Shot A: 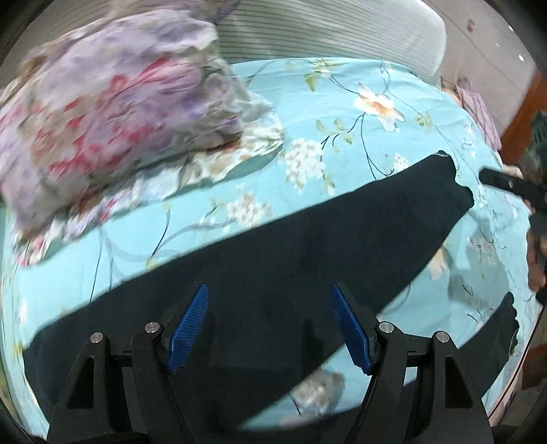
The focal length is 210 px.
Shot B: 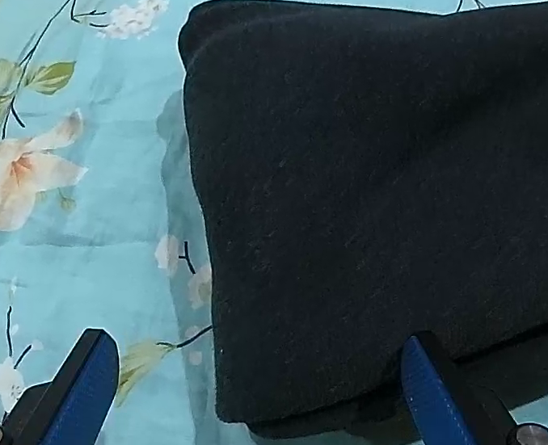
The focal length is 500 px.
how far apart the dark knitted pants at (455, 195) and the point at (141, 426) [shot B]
14.0 centimeters
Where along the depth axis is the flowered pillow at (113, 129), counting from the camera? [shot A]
16.0 centimeters
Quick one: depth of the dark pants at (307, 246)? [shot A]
19.0 centimeters
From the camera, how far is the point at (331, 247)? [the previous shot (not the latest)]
18.9 centimeters
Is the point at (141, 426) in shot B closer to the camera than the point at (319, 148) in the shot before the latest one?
yes
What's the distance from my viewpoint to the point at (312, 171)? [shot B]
15.9 centimeters
